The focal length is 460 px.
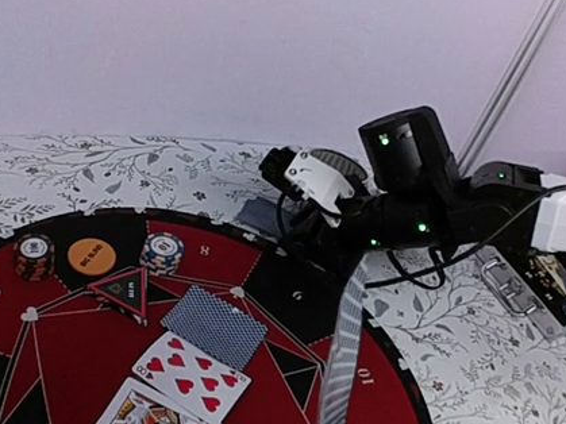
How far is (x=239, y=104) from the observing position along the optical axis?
2.229ft

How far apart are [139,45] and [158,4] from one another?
0.192 ft

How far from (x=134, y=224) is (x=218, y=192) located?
0.137m

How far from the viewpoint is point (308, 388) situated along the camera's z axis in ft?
1.275

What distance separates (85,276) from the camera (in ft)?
1.325

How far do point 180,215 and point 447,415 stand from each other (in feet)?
1.197

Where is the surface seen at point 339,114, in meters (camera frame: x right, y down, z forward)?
(0.096, -0.168, 0.772)

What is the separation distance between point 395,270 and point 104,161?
0.400m

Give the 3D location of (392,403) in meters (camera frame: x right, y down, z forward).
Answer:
(0.103, 0.181, 0.403)

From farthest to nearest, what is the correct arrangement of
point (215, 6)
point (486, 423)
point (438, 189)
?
point (215, 6) > point (486, 423) > point (438, 189)

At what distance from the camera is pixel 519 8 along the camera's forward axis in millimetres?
764

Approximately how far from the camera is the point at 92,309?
1.243 feet

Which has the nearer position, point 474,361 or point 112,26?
point 474,361

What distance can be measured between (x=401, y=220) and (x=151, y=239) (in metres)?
0.242

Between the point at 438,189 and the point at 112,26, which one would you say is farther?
the point at 112,26

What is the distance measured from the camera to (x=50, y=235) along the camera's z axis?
0.428m

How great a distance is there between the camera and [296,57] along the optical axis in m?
0.666

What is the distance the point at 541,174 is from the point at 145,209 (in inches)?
16.33

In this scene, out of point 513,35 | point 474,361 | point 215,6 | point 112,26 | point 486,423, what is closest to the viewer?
point 486,423

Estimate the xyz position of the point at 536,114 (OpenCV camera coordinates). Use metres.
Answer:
(0.515, -0.209, 0.831)

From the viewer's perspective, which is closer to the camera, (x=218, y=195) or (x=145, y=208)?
(x=145, y=208)

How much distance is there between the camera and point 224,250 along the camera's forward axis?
501 millimetres

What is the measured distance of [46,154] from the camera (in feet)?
1.747
